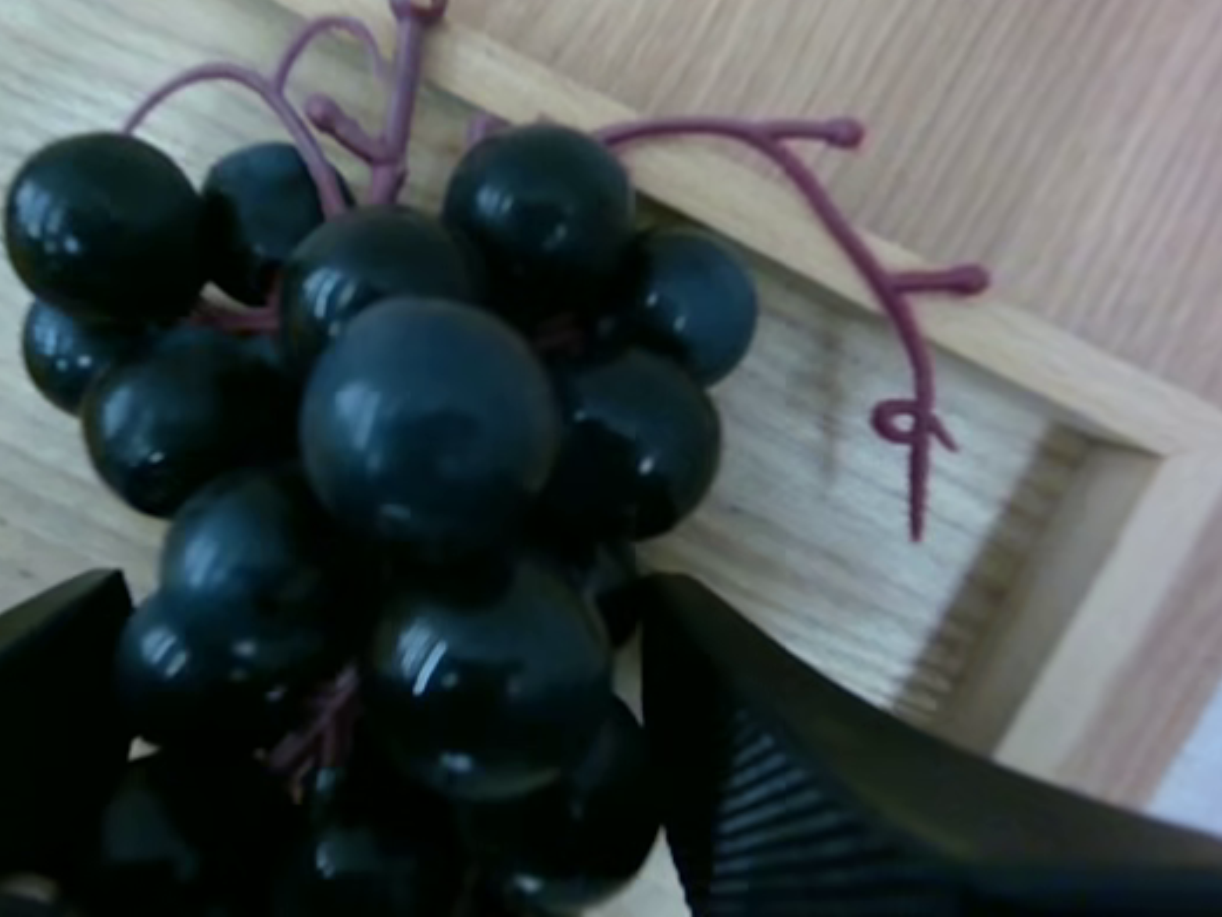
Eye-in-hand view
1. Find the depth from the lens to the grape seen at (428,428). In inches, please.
Close to 2.7 in.
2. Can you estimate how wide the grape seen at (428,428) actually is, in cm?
I'd estimate 2.1 cm.
